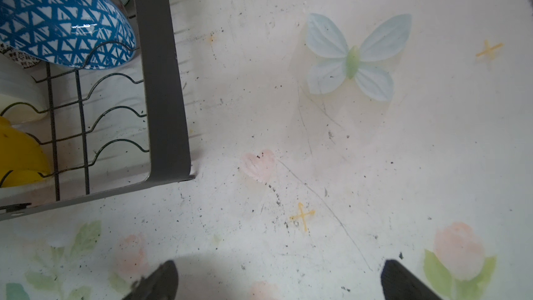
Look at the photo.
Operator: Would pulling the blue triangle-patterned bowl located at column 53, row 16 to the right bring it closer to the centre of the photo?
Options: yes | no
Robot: yes
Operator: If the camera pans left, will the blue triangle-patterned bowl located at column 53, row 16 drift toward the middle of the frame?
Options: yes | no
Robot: yes
